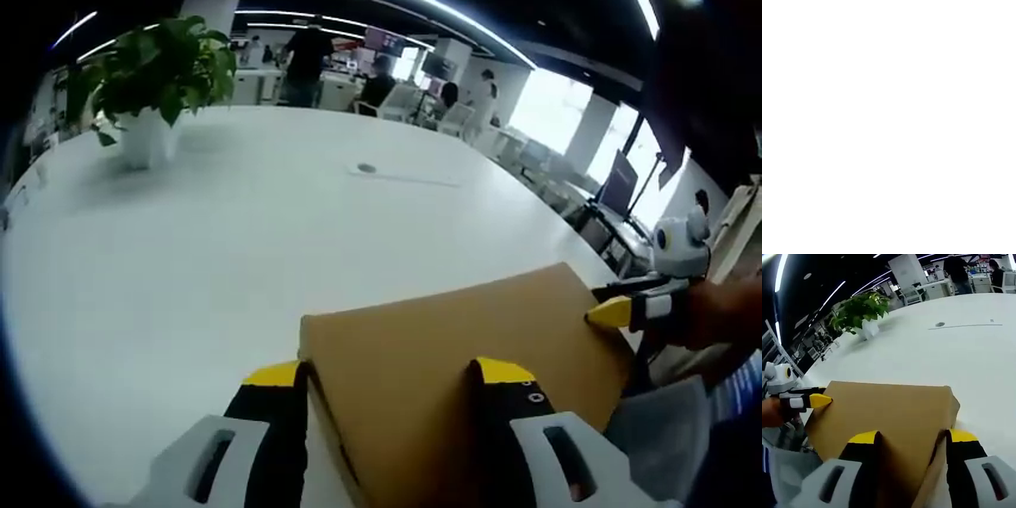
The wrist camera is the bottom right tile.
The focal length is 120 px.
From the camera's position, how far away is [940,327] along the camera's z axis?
41.1 cm

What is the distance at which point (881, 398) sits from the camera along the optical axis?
0.159 m

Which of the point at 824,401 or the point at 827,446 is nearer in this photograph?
the point at 827,446

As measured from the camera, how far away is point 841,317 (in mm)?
616

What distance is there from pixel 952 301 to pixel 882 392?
79.4cm

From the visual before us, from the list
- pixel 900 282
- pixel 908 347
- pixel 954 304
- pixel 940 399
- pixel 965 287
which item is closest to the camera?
pixel 940 399

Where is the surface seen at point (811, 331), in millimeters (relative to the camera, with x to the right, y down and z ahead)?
(-4239, -2481, 5169)

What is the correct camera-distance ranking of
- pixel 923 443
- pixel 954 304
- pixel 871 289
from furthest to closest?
pixel 871 289
pixel 954 304
pixel 923 443

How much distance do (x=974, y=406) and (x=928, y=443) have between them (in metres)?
0.135

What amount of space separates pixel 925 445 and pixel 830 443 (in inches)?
5.28

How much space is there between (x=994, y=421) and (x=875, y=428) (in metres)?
0.178

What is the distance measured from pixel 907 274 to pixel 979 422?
5824 mm

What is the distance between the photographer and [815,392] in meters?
0.295

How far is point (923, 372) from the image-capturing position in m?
0.295

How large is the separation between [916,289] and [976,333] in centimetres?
314.6

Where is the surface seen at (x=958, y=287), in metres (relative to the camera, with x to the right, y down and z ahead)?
(1.337, -1.997, 1.713)

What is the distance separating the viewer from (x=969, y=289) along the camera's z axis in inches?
63.79

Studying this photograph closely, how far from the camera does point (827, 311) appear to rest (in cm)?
519.8

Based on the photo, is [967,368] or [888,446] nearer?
[888,446]

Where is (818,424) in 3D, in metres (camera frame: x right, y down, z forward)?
(-0.143, 0.084, 0.203)

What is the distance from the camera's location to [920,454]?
9.1cm

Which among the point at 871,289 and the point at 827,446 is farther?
the point at 871,289

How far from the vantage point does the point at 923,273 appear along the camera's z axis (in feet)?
11.771
